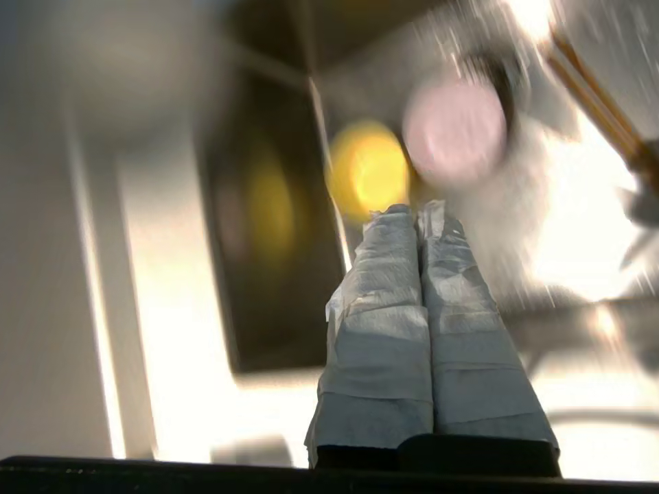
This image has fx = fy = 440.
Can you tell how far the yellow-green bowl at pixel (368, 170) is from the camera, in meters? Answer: Around 0.586 meters
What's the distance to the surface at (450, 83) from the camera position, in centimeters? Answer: Around 49.4 centimeters
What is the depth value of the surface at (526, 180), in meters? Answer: Around 0.486 meters
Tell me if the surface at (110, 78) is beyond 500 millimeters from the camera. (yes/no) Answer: Yes
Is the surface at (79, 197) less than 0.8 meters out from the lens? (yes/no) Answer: Yes
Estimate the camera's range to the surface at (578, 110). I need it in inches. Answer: Around 17.7 inches
